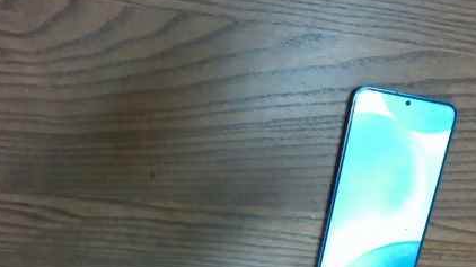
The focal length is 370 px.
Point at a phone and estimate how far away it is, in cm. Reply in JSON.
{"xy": [399, 124], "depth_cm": 24.7}
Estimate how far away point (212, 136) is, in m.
0.242
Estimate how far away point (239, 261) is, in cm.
26.5
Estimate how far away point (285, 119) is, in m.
0.245
